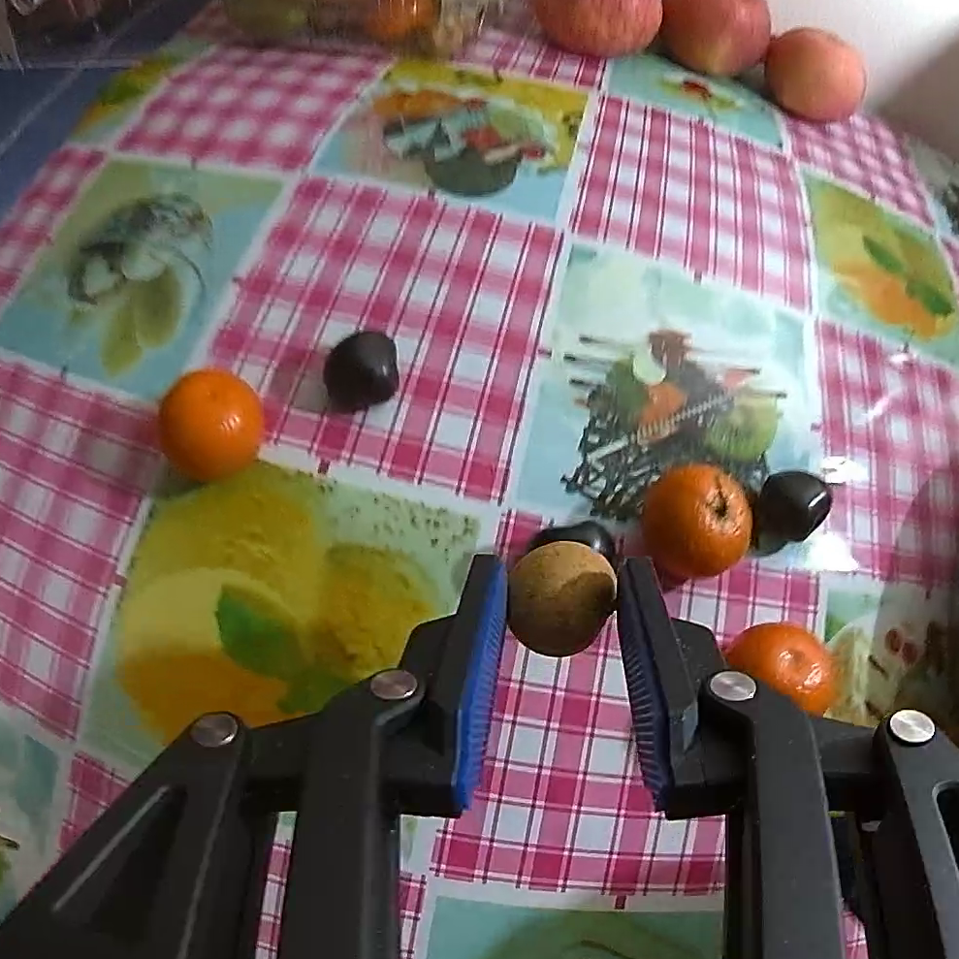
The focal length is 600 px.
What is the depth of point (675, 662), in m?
0.082
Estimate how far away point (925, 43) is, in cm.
32.7
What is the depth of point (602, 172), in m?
0.275
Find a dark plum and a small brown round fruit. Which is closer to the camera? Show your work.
Dark plum: pixel (361, 368), depth ≈ 18.9 cm
Small brown round fruit: pixel (559, 598), depth ≈ 12.1 cm
Compare the depths: 12.1 < 18.9
Closer: small brown round fruit
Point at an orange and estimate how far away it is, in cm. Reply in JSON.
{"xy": [697, 521], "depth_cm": 17.7}
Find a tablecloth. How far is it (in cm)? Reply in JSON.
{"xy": [448, 276], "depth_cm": 23.1}
